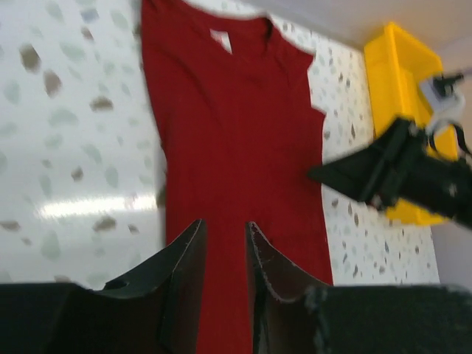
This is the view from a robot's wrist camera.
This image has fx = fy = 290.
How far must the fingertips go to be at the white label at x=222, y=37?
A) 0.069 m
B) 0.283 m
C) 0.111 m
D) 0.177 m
B) 0.283 m
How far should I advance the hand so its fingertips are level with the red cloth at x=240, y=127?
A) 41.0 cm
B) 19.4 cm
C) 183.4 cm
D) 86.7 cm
B) 19.4 cm
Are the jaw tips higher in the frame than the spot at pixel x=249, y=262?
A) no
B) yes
B) yes
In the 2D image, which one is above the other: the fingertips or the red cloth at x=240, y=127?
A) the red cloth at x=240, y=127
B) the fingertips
A) the red cloth at x=240, y=127
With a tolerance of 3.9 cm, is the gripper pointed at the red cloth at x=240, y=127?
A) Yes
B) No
B) No
